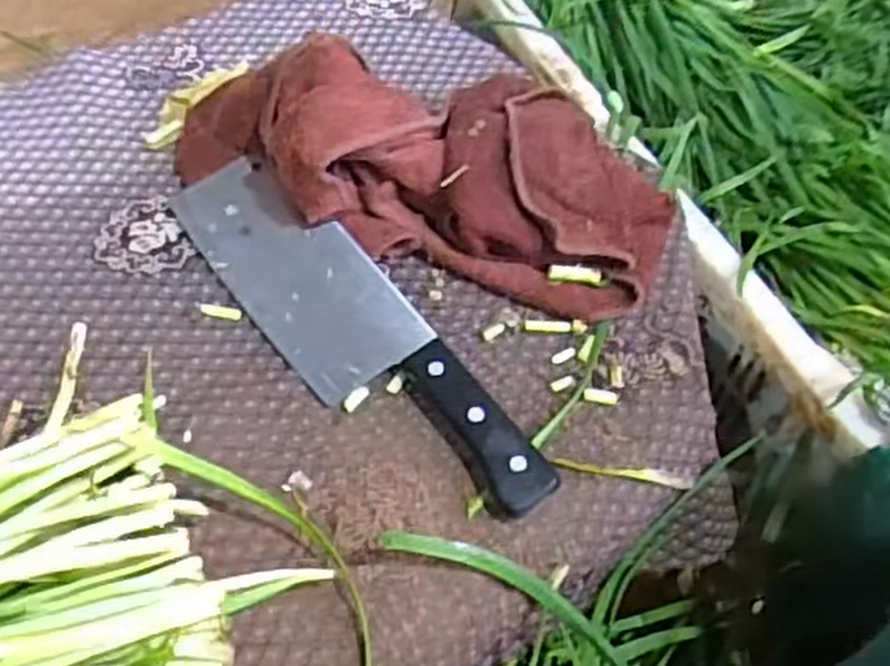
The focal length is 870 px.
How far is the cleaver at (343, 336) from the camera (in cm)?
45.3
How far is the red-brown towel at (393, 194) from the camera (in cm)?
49.1
